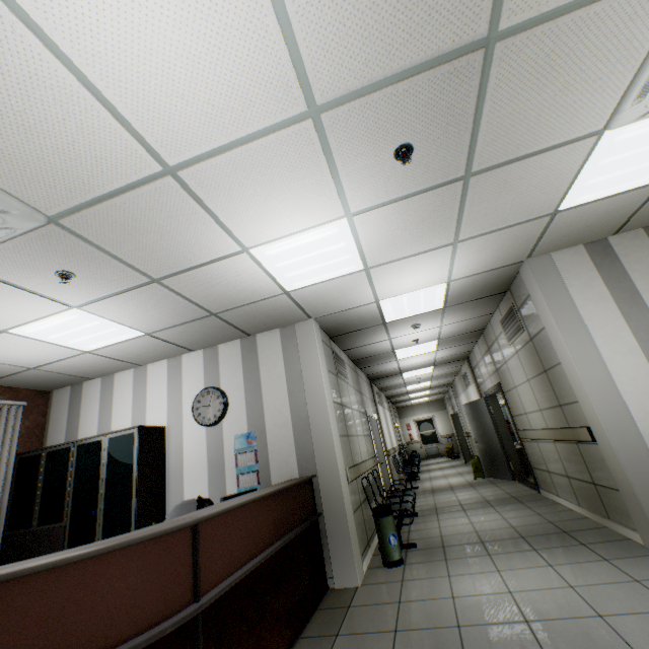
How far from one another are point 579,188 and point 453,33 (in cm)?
221

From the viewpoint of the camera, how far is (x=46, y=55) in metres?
1.46

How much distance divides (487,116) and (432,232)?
1.23 m

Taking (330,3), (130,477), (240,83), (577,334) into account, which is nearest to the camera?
(330,3)

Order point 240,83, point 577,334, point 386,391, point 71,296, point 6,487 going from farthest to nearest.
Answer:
point 386,391, point 6,487, point 577,334, point 71,296, point 240,83

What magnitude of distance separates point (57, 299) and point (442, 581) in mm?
4874

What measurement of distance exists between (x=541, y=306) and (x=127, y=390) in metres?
6.30

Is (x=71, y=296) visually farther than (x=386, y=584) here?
No

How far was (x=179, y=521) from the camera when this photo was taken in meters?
1.93

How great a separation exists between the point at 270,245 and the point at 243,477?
316 cm

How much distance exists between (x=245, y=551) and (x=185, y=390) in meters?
3.15

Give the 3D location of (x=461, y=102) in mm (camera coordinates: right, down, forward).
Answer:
(862, -1390, 2035)

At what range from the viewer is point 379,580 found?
12.1ft

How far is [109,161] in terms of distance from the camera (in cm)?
199

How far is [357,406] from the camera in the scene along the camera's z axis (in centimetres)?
676

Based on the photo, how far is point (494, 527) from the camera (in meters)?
4.75

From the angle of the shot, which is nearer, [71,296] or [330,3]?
[330,3]

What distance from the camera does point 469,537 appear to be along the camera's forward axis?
178 inches

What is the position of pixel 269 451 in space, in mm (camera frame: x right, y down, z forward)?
(-751, 1730, 4410)

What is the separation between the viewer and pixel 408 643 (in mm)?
2457

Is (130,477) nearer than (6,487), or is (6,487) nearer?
(130,477)

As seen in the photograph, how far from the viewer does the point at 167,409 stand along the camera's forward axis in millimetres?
5055

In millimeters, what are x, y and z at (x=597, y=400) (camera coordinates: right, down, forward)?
(3002, 830, 3564)
